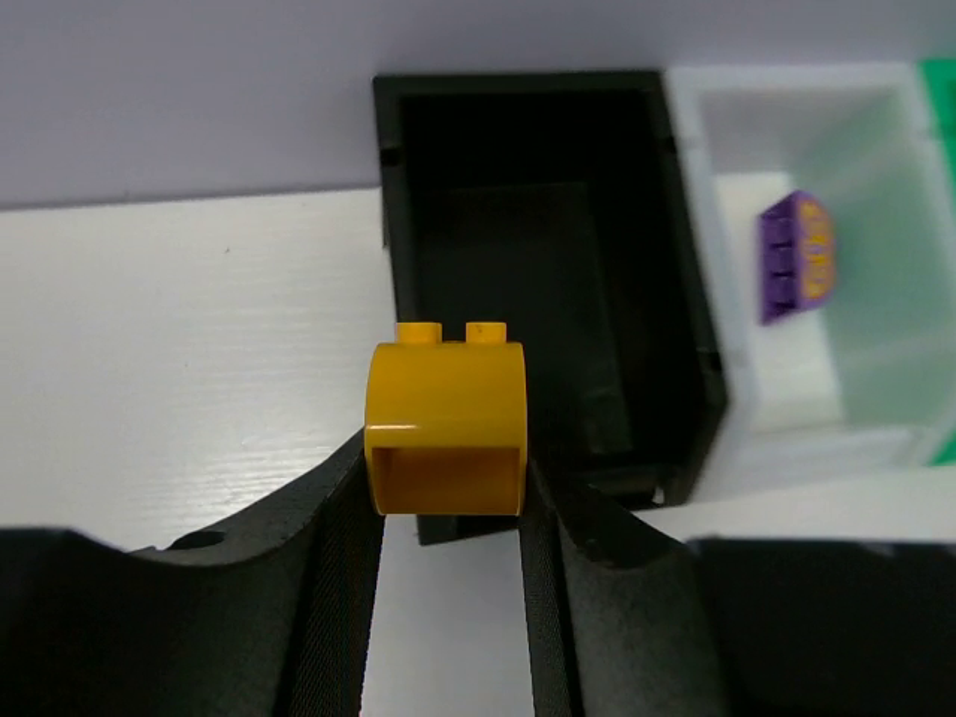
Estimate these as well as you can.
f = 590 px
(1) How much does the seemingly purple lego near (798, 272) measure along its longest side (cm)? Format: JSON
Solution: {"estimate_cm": 6.1}
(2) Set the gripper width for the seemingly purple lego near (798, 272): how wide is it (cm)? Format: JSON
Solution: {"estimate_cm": 3.4}
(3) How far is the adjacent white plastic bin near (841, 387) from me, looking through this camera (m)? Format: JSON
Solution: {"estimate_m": 0.305}
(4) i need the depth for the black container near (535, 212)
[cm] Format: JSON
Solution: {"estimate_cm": 30.4}
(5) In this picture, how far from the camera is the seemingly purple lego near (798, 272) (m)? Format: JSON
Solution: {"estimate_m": 0.284}
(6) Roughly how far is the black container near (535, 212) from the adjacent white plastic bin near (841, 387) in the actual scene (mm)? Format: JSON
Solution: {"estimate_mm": 185}
